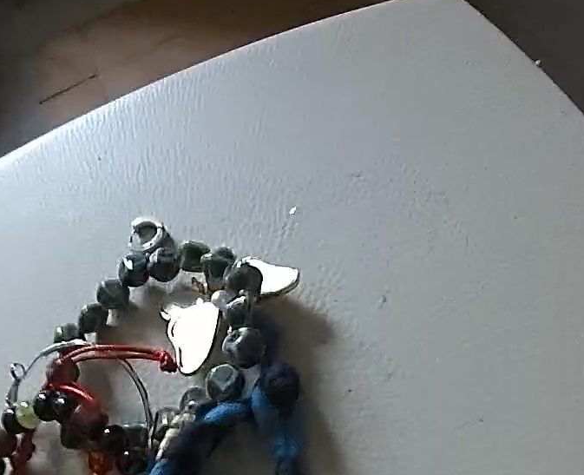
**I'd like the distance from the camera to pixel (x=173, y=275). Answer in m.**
approximately 0.150 m

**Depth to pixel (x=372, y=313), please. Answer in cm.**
approximately 14.3 cm

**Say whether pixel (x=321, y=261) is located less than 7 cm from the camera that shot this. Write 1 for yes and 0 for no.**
0

